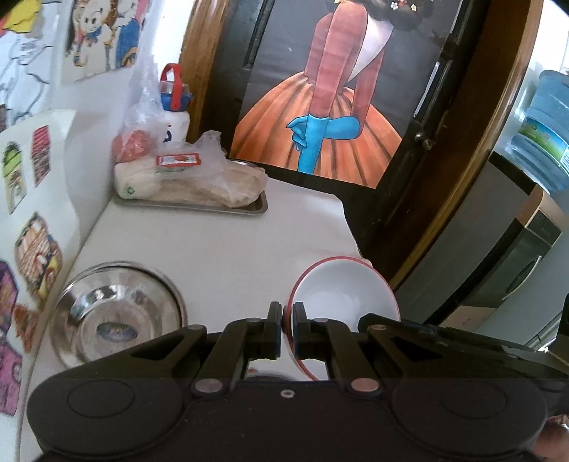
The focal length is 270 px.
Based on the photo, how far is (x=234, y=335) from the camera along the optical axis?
0.093 meters

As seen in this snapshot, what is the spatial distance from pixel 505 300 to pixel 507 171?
507mm

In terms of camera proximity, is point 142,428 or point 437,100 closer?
point 142,428

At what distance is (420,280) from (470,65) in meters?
0.899

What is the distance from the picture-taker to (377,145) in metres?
0.903

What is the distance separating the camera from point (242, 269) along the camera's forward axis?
394mm

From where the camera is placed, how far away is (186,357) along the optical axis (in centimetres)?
7.5

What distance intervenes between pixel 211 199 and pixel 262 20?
0.571m

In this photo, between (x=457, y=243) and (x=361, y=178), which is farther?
(x=361, y=178)

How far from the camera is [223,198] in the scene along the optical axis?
462 mm

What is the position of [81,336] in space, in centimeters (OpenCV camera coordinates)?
(-22.7, 10.2, 21.4)

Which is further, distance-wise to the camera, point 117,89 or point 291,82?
point 291,82

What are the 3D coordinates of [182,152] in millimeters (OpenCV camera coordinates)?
(-197, -173, 451)

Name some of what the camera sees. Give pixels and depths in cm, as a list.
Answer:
- white counter (221,242): 42.3 cm
- flat metal tray (199,208): 45.2 cm
- steel bowl (119,315): 25.9 cm
- orange skirt (339,155): 91.2 cm

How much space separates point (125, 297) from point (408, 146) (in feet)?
3.416

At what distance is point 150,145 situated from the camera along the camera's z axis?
0.410 meters

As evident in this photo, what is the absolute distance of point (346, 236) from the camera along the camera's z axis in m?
0.549

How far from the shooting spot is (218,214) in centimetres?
47.3
